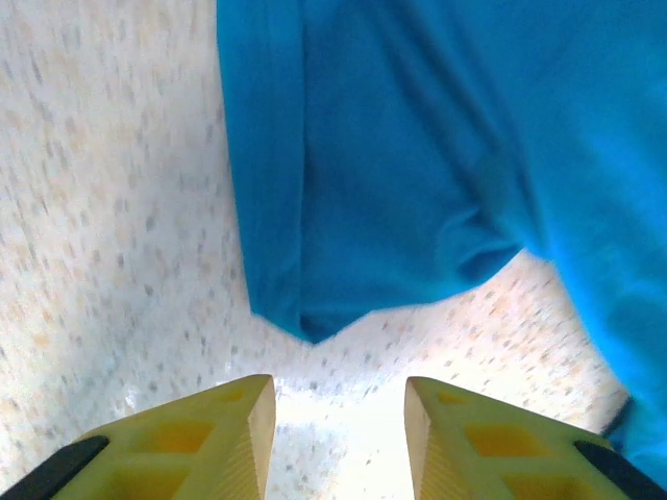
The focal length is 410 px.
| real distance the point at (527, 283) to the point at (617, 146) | 7cm |
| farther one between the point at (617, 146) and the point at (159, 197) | The point at (617, 146) |
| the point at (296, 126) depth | 16cm |
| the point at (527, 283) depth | 19cm |
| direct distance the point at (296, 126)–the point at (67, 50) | 9cm |
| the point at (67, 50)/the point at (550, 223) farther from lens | The point at (550, 223) |
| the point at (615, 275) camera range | 19cm |
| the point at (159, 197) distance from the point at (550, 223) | 17cm |
